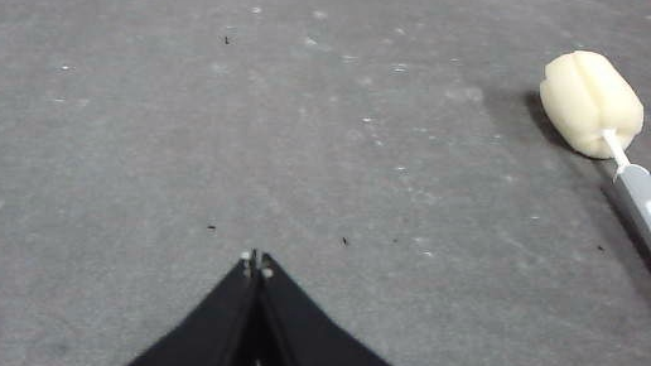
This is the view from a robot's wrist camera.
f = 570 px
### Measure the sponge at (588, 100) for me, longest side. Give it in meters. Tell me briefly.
Looks like 0.079 metres.

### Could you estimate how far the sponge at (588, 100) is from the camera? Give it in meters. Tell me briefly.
0.385 metres, roughly.

